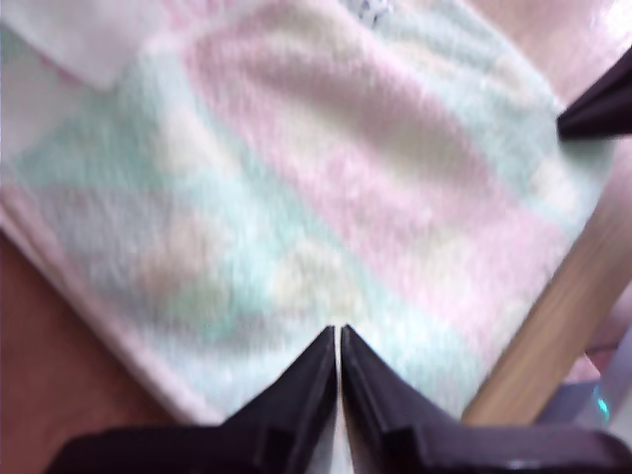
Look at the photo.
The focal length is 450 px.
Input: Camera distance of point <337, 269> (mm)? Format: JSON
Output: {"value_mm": 166}
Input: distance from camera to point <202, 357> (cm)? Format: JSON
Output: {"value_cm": 14.1}
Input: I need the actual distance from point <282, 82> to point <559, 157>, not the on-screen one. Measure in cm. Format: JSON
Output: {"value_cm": 14.5}
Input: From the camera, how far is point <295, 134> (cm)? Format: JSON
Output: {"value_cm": 18.0}
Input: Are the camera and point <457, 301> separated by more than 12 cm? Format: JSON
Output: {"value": true}
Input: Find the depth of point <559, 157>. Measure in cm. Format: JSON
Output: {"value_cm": 22.8}
